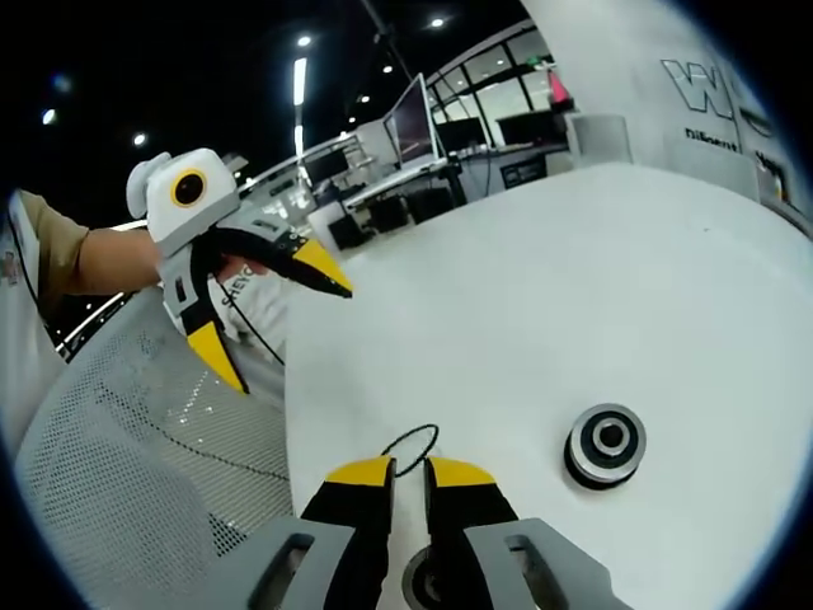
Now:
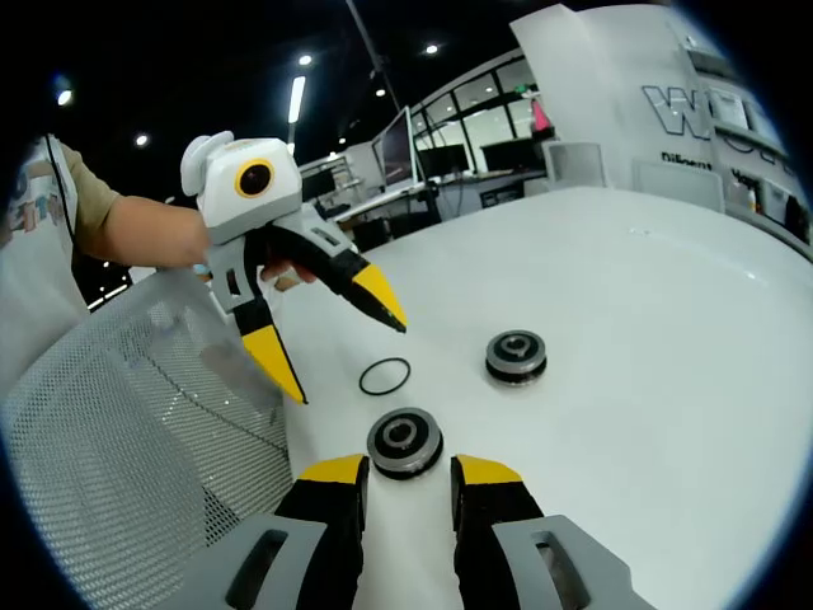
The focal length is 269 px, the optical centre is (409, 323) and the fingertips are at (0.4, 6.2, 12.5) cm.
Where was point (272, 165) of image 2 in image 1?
[202, 173]
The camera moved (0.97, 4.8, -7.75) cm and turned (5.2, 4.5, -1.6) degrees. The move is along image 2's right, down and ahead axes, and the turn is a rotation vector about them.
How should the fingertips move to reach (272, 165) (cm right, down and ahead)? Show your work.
Same point in image 1: (202, 173)
Lens distortion: too large to triangulate
Estimated depth ≈ 13.8 cm
Right of the camera ≈ -9.1 cm
Down from the camera ≈ -10.4 cm
From the fingertips = (right, down, depth) - fingertips = (-9.1, -10.4, 13.8) - (0.4, 6.2, 12.5) = (-9.5, -16.6, 1.3) cm
Between the fingers? no
